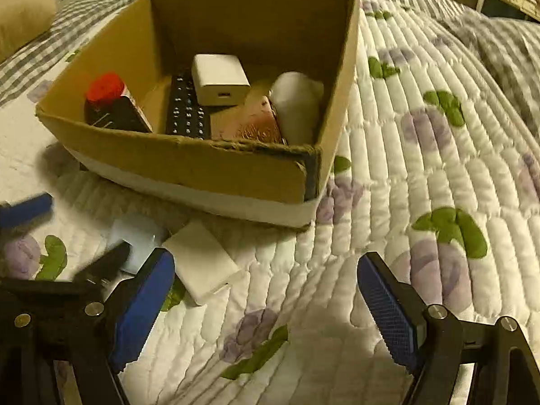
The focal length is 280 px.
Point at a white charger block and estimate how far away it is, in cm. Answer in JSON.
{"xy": [220, 80], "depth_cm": 24.9}
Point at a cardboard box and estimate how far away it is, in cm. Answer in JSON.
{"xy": [195, 159], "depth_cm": 13.4}
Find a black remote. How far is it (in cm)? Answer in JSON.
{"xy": [186, 110], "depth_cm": 25.2}
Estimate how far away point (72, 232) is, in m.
0.202
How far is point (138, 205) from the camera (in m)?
0.226
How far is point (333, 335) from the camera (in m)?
0.116
